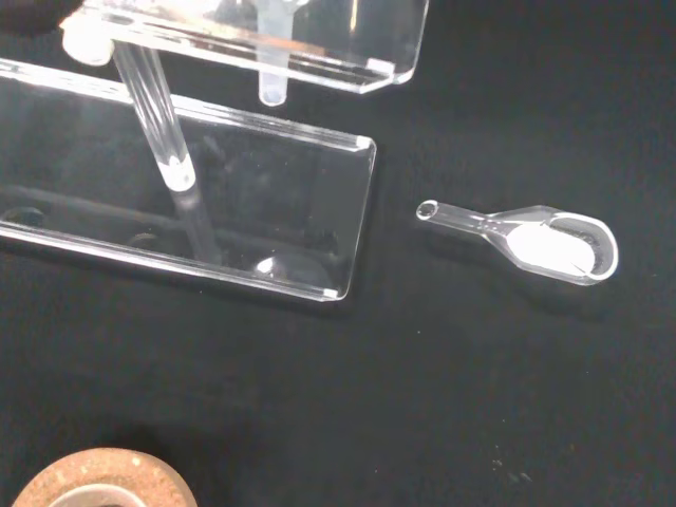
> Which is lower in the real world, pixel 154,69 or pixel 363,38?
pixel 154,69
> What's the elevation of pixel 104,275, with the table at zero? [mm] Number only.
0
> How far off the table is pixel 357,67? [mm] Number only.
180
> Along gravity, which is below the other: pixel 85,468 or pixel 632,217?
pixel 632,217
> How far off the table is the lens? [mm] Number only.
321
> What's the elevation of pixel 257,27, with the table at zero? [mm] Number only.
180
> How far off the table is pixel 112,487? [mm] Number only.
25
